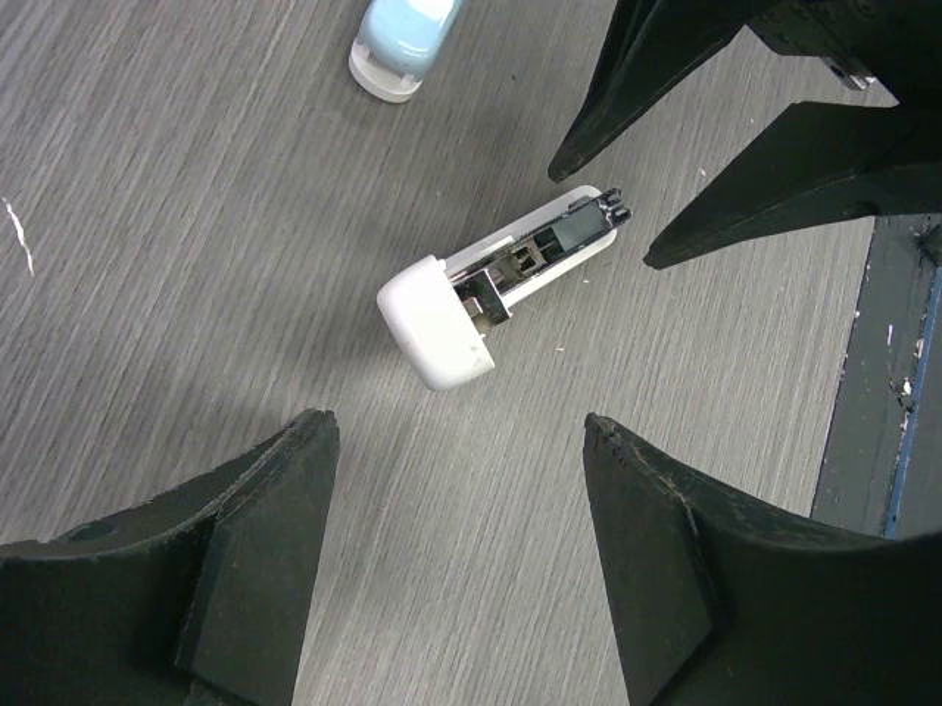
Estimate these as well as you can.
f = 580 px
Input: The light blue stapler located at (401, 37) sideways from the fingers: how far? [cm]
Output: 2.0 centimeters to the left
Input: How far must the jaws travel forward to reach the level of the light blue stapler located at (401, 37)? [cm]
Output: 13.2 centimeters
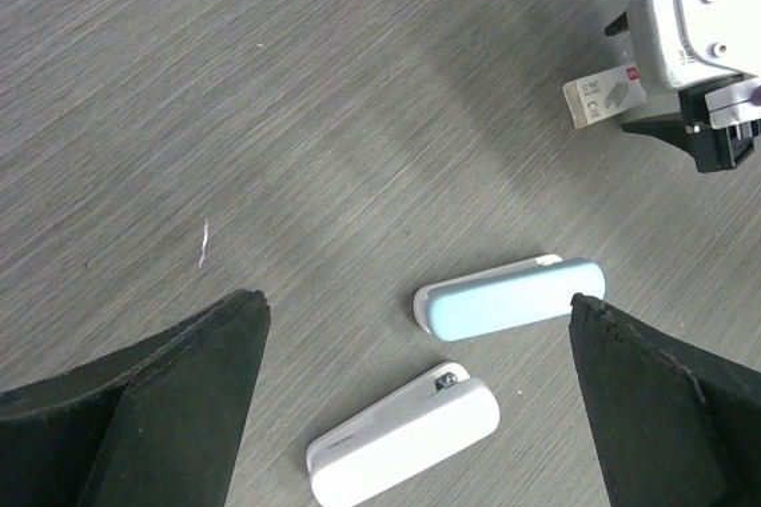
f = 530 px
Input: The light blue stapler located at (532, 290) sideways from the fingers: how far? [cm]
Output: 6.1 centimeters to the right
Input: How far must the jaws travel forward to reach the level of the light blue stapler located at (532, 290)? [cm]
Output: 8.2 centimeters
